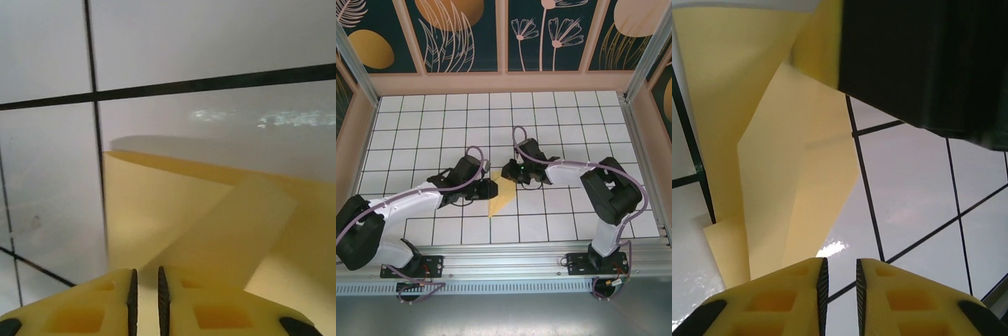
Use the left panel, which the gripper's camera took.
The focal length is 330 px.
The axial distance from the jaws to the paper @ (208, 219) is 2.4 cm.
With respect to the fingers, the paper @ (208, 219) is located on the right.
